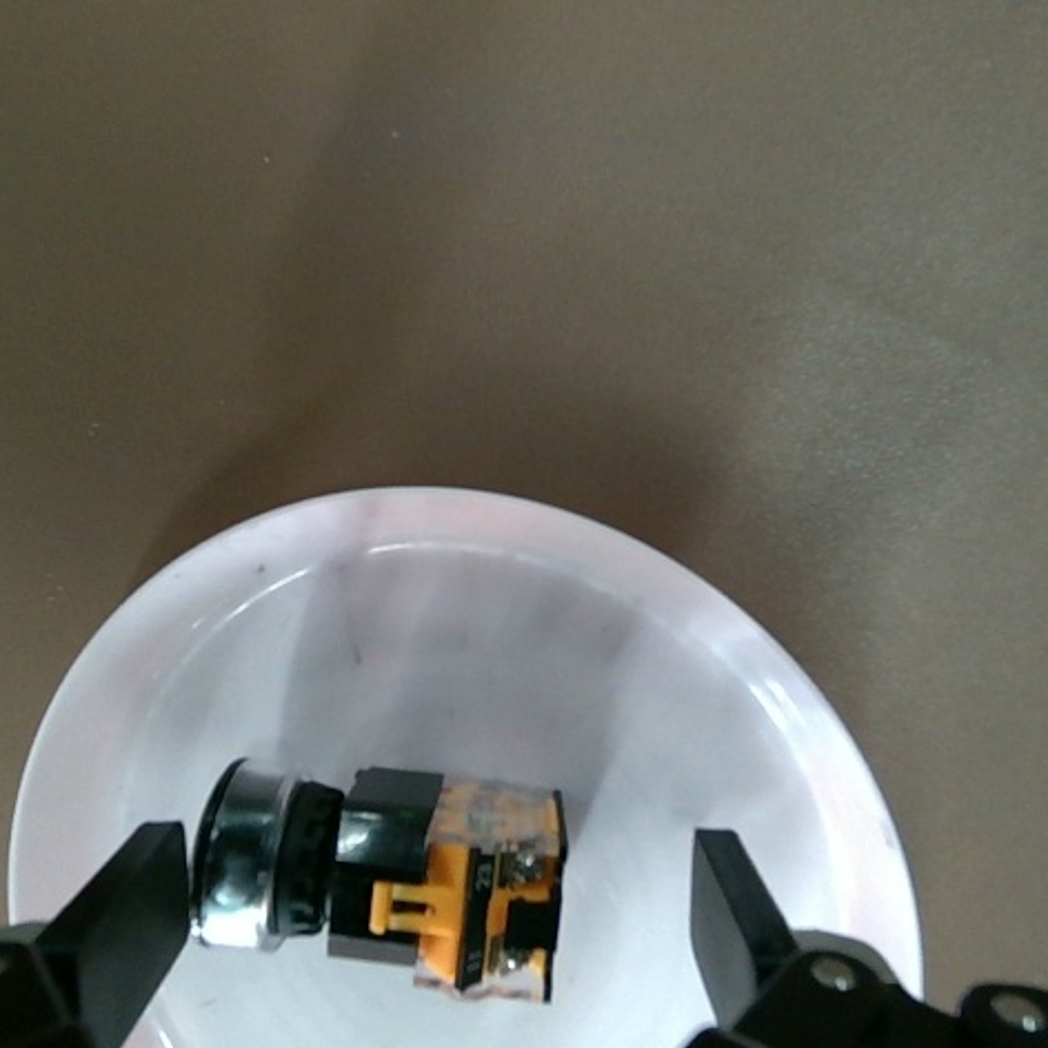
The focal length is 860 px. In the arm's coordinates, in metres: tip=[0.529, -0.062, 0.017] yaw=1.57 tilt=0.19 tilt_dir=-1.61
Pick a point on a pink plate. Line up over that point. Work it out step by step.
Pink plate: pixel (454, 558)
Where the gripper would land: (448, 849)
Error right in the image ≈ -0.002 m
Error up in the image ≈ 0.054 m
Image right, in the arm's axes = (cos(yaw), sin(yaw)) = (cos(1.57), sin(1.57)) = (0.001, 1.000)
Image up, in the arm's axes = (-sin(yaw), cos(yaw)) = (-1.000, 0.001)
Move = error right · image right + error up · image up = -0.002 · (0.001, 1.000) + 0.054 · (-1.000, 0.001) = (-0.054, -0.002) m
Goal = tip + move = (0.529, -0.062) + (-0.054, -0.002) = (0.475, -0.064) m
Length of the move = √((-0.054)² + (-0.002)²) = 0.054 m
Lined up already (within 0.02 m)? 0.054 ≥ 0.02, so no
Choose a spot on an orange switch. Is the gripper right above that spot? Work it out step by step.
Orange switch: pixel (400, 878)
Where the gripper would land: (448, 849)
Error right in the image ≈ -0.005 m
Error up in the image ≈ 0.002 m
Image right, in the arm's axes = (cos(yaw), sin(yaw)) = (cos(1.57), sin(1.57)) = (0.001, 1.000)
Image up, in the arm's axes = (-sin(yaw), cos(yaw)) = (-1.000, 0.001)
Move = error right · image right + error up · image up = -0.005 · (0.001, 1.000) + 0.002 · (-1.000, 0.001) = (-0.002, -0.005) m
Goal = tip + move = (0.529, -0.062) + (-0.002, -0.005) = (0.527, -0.067) m
Length of the move = √((-0.002)² + (-0.005)²) = 0.005 m
Lined up (within 0.02 m)? 0.005 < 0.02, so yes
